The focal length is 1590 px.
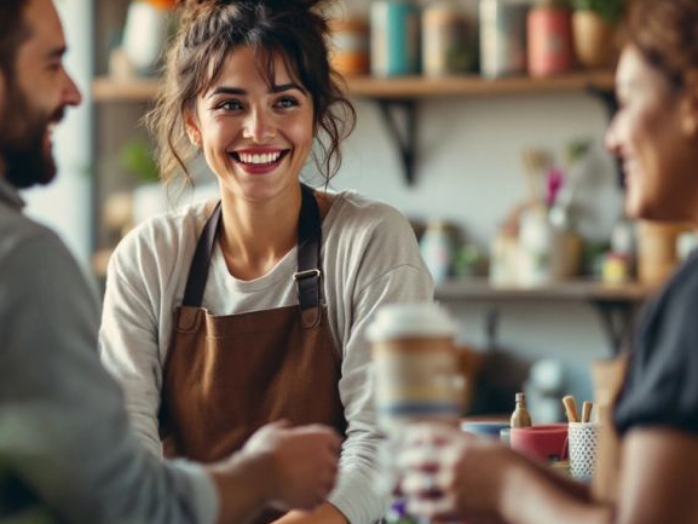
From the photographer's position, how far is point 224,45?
245 cm

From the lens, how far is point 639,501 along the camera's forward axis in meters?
1.28

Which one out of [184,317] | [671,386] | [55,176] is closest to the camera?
[671,386]

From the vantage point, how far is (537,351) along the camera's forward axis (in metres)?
4.53

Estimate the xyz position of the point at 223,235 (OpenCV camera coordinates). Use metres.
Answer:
(-0.20, -0.04, 2.48)

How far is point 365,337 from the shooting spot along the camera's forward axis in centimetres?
226

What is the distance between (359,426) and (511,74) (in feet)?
7.36

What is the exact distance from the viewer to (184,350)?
7.76ft

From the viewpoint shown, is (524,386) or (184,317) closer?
(184,317)

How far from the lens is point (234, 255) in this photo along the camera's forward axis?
2453 millimetres

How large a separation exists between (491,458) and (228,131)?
1104 mm

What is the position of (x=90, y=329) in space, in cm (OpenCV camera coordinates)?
(-24, 6, 148)

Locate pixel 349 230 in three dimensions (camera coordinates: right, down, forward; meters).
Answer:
(0.00, -0.05, 2.38)

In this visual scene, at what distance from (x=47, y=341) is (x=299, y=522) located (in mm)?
794

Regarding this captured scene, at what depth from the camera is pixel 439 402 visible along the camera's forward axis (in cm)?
150

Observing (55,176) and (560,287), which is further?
(560,287)

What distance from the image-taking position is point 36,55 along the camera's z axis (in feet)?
5.41

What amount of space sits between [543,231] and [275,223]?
1972mm

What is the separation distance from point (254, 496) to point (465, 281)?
289 centimetres

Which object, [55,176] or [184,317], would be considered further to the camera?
[184,317]

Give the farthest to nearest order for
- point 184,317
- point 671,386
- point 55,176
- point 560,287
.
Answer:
point 560,287
point 184,317
point 55,176
point 671,386

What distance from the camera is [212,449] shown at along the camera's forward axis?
230cm

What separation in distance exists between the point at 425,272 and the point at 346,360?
0.63 feet
